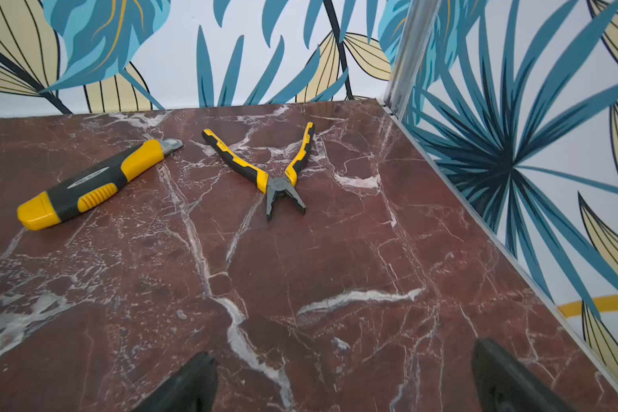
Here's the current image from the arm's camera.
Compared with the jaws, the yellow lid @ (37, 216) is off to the left.
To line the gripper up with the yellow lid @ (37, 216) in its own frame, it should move 0.268 m to the left and 0.028 m down.
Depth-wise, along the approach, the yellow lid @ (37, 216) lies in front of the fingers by 0.138 m.
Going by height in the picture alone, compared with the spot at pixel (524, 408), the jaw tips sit higher.
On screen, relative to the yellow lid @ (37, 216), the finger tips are lower.
